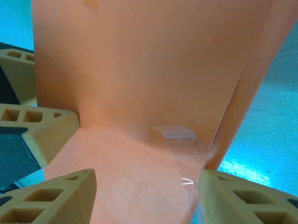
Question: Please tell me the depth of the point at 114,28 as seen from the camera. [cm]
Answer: Around 9.9cm.

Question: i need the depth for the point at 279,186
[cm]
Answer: Around 14.0cm.

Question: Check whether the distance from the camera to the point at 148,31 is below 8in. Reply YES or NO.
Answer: YES.

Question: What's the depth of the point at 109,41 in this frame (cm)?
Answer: Around 10.3cm.

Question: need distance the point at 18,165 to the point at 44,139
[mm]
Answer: Around 24mm.

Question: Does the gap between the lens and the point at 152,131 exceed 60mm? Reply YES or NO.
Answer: YES.

